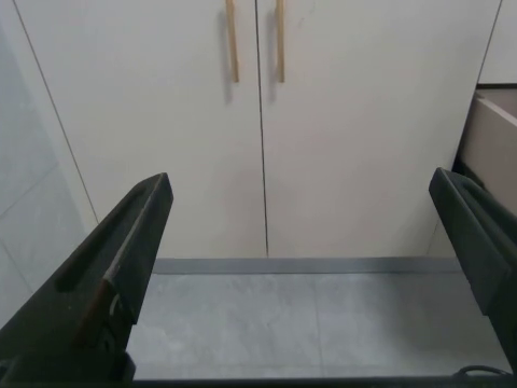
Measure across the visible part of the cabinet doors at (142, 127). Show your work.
Real size ≈ 38.6 cm
Opposite edges: (65, 131), (260, 123)
Size in the image = sqrt((260 - 65)^2 + (131 - 123)^2) = 195 px
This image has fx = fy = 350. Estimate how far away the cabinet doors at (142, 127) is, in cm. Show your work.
Depth = focal length * real size / size in the image = 350 * 38.6 / 195 = 69.3 cm
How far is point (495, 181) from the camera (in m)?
0.625
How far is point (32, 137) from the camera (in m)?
0.643
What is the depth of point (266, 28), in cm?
58.6
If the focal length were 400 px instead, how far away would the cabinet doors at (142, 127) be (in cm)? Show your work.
Depth = focal length * real size / size in the image = 400 * 38.6 / 195 = 79.2 cm
